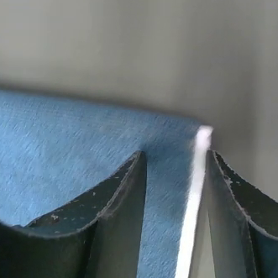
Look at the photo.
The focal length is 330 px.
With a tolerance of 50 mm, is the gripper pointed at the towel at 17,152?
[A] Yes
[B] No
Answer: B
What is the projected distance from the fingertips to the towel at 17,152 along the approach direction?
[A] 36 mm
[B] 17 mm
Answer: B
